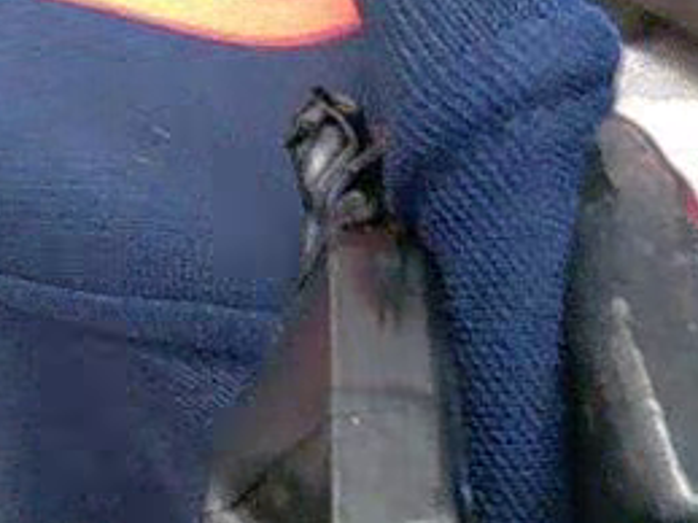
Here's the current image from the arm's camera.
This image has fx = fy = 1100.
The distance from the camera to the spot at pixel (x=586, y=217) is 7.1 cm.
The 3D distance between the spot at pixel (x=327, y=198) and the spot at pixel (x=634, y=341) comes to 2.3 cm.
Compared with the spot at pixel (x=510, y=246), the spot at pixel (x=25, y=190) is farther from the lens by 6.5 cm.
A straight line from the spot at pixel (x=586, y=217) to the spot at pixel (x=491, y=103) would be 1.0 cm long.
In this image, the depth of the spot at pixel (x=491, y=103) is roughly 6.8 cm.
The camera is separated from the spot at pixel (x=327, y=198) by 7.5 cm.
